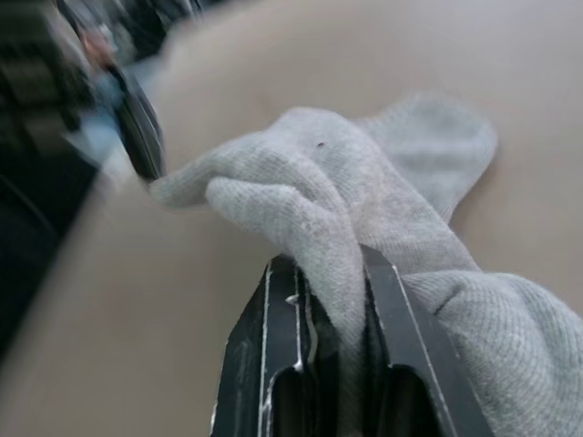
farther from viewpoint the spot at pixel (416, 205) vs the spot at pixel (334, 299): the spot at pixel (416, 205)
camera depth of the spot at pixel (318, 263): 6.8 cm
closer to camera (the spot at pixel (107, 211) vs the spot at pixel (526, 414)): the spot at pixel (526, 414)
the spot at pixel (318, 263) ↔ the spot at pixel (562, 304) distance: 5.6 cm
